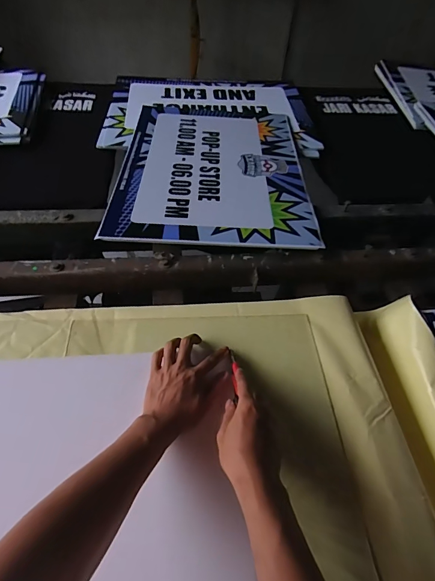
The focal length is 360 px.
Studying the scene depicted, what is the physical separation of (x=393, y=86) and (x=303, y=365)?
1.090 meters

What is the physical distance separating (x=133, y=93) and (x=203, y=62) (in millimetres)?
1650

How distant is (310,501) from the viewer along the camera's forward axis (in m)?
0.484

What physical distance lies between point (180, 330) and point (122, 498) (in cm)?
29.5

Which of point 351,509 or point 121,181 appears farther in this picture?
point 121,181

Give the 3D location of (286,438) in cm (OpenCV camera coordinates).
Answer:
(10.2, 21.9, 53.0)

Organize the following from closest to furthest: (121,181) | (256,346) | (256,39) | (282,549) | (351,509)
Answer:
(282,549), (351,509), (256,346), (121,181), (256,39)

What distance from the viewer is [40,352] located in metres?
0.586

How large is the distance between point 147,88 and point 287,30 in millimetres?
1678

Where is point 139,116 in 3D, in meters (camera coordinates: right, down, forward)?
(-0.218, -0.481, 0.998)

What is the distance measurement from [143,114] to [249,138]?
0.311 metres

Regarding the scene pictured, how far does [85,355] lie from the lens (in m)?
0.588

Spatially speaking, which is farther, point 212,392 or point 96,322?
point 96,322

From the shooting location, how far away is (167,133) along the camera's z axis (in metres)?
0.949

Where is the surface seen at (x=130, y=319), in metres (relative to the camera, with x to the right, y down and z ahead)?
(-0.154, 0.051, 0.634)

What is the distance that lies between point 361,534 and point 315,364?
235mm

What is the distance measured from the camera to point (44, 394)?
22.48 inches

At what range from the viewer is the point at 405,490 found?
48.1 cm

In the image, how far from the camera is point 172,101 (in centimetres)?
107.5

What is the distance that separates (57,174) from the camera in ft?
3.090

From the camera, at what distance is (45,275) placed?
2.080ft

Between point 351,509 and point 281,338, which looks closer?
point 351,509

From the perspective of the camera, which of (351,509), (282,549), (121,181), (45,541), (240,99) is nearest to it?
(45,541)
